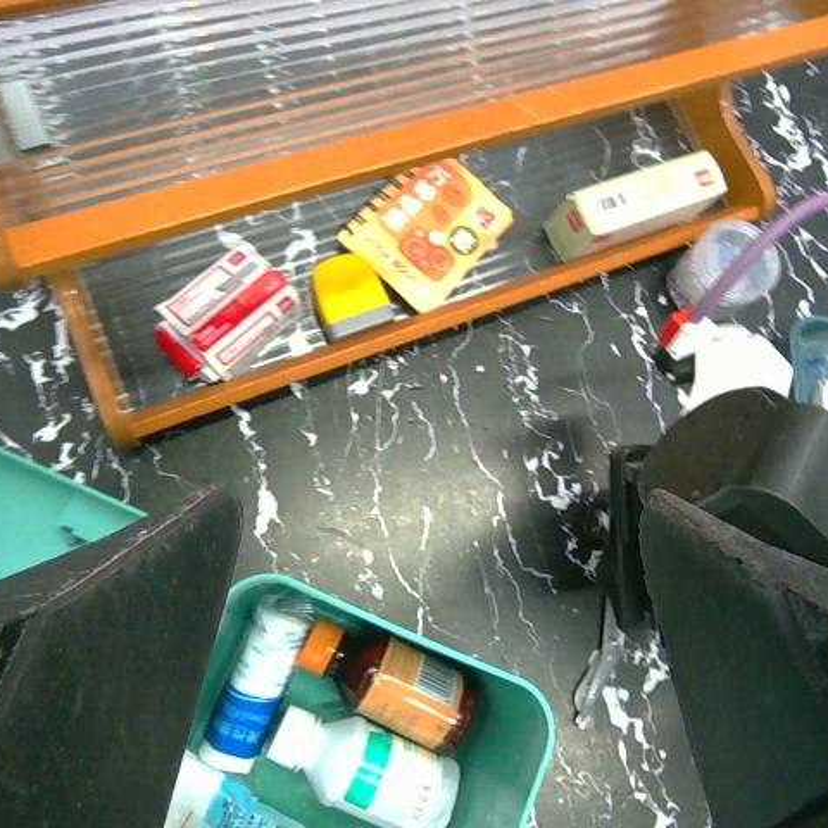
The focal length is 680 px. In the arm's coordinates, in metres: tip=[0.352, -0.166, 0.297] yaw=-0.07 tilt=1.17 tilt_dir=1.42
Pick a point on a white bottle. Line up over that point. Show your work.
White bottle: pixel (371, 775)
Spot straight below the gripper: (350, 579)
Offset right in the image ≈ 0.012 m
Offset up in the image ≈ -0.100 m
Image right, in the arm's axes = (cos(yaw), sin(yaw)) = (cos(-0.07), sin(-0.07)) = (0.998, -0.070)
Image up, in the arm's axes = (-sin(yaw), cos(yaw)) = (0.070, 0.998)
Move = offset right × image right + offset up × image up = 0.012 × (0.998, -0.070) + (-0.100) × (0.070, 0.998) = (0.005, -0.101) m
Goal = tip + move = (0.352, -0.166) + (0.005, -0.101) = (0.357, -0.267) m
Distance to move = √(0.005² + (-0.101)²) = 0.101 m
Lined up already (within 0.02 m)? 0.101 ≥ 0.02, so no
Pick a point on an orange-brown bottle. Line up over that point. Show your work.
Orange-brown bottle: pixel (397, 685)
Spot straight below the gripper: (350, 579)
Offset right in the image ≈ 0.024 m
Offset up in the image ≈ -0.056 m
Image right, in the arm's axes = (cos(yaw), sin(yaw)) = (cos(-0.07), sin(-0.07)) = (0.998, -0.070)
Image up, in the arm's axes = (-sin(yaw), cos(yaw)) = (0.070, 0.998)
Move = offset right × image right + offset up × image up = 0.024 × (0.998, -0.070) + (-0.056) × (0.070, 0.998) = (0.020, -0.058) m
Goal = tip + move = (0.352, -0.166) + (0.020, -0.058) = (0.372, -0.224) m
Distance to move = √(0.020² + (-0.058)²) = 0.061 m
Lined up already (within 0.02 m)? 0.061 ≥ 0.02, so no
